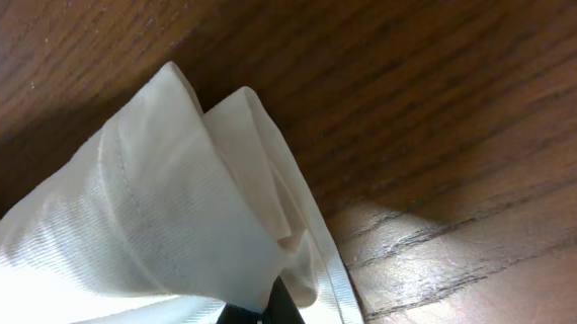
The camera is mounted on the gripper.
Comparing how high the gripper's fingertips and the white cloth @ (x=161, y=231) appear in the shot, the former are lower.
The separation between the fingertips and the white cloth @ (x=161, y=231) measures 4 cm.
